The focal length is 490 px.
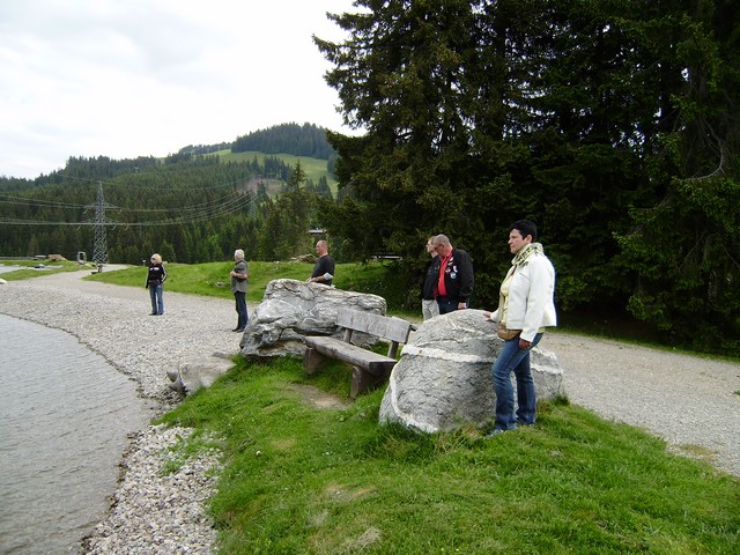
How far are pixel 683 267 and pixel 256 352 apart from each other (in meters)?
13.3

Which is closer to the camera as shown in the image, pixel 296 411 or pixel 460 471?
pixel 460 471

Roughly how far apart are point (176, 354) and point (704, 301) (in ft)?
55.2

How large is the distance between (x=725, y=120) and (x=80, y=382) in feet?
68.8

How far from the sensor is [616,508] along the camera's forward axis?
170 inches

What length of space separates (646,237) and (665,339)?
402cm

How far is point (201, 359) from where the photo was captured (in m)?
12.1

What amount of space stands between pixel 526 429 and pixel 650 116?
1582cm

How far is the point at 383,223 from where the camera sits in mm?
21078

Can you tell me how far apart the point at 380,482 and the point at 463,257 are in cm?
506

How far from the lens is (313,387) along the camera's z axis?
9.44m

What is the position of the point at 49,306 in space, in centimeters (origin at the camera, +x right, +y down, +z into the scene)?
(-1801, 166, 2777)

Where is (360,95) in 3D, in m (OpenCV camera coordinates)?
(-0.43, -7.99, 21.70)

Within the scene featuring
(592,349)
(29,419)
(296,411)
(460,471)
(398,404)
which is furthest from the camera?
(592,349)

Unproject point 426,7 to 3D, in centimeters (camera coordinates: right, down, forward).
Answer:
(220, -1057, 1936)

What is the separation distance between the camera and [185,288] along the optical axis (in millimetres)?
31297

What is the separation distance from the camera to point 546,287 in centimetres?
562

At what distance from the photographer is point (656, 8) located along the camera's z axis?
52.3 feet

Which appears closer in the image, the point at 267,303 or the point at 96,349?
the point at 267,303

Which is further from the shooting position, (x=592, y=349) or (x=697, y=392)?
(x=592, y=349)

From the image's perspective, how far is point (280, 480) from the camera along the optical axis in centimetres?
594

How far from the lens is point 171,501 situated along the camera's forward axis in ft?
21.7

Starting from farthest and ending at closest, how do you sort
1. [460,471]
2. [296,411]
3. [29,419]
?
1. [29,419]
2. [296,411]
3. [460,471]
